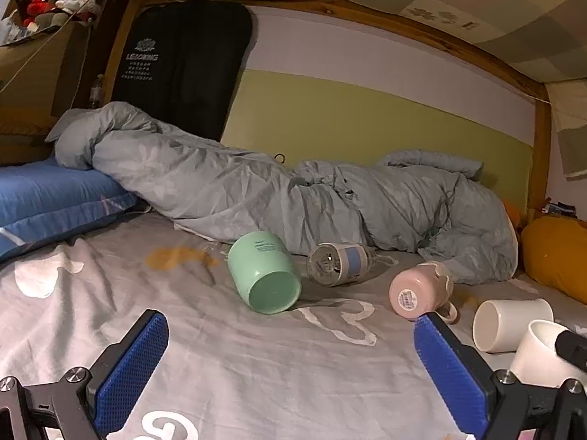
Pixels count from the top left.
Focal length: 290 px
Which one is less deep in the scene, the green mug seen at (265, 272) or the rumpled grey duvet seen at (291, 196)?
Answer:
the green mug
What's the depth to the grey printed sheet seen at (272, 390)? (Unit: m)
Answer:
roughly 0.213 m
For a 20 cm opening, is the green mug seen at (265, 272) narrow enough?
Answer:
yes
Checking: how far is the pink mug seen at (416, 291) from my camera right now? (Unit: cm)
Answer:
roughly 39.5 cm
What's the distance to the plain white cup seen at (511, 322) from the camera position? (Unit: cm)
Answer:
roughly 28.5 cm
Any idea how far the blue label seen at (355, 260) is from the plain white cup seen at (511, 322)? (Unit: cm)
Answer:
roughly 29.7 cm
